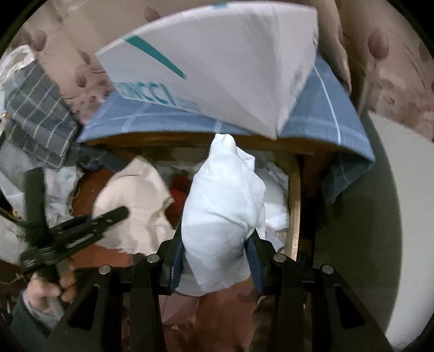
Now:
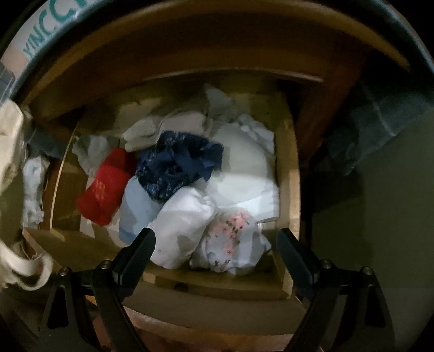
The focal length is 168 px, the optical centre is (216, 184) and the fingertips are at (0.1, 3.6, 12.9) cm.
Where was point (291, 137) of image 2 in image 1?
[298, 181]
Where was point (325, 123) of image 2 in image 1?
[317, 173]
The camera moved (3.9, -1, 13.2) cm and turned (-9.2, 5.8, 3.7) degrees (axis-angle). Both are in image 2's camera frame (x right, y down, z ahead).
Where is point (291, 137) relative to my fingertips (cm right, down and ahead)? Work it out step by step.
Same point in image 1: (298, 181)
Lens distortion: too large to triangulate
Estimated depth: about 15.9 cm
Right of the camera: about 7.9 cm
Down from the camera: about -5.0 cm
Offset = (right, down, depth) - fingertips = (7.9, -5.0, 15.9) - (0.1, 3.6, 12.9) = (7.8, -8.6, 3.0) cm
Would the fingertips close on that exact spot? no
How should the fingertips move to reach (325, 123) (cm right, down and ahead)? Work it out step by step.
Same point in image 1: (317, 173)
Lens distortion: large, but it mostly cancels out here
Corrected for the turn = (317, 173) rotated by (9.2, -5.8, -3.7) degrees = (296, 141)
Shift in x = 296 - 325 = -29 px
Pixels from centre = 296 - 216 = 80 px
Depth = (focal length * move right - pixels from centre * move ahead) / shift = (168 * 3.9 - 80 * 13.2) / (-29) = (655.2 - 1056) / (-29) = -400.8 / (-29) = 13.8 cm
Right of the camera: about 11.2 cm
Down from the camera: about -6.3 cm
Offset = (right, down, depth) - fingertips = (11.2, -6.3, 13.8) - (0.1, 3.6, 12.9) = (11.1, -9.9, 0.9) cm
Would the fingertips close on that exact spot? no
